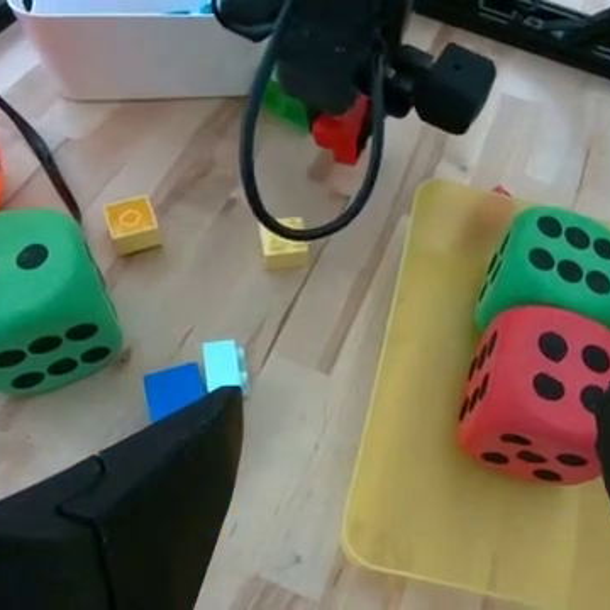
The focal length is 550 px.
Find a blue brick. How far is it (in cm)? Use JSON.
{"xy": [175, 387], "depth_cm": 31.8}
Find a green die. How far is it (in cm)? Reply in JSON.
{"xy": [12, 285], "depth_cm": 28.3}
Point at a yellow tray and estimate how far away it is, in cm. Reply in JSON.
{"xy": [465, 527], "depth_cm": 33.1}
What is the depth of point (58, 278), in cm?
28.9
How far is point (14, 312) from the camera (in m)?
0.277
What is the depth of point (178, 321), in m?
0.375
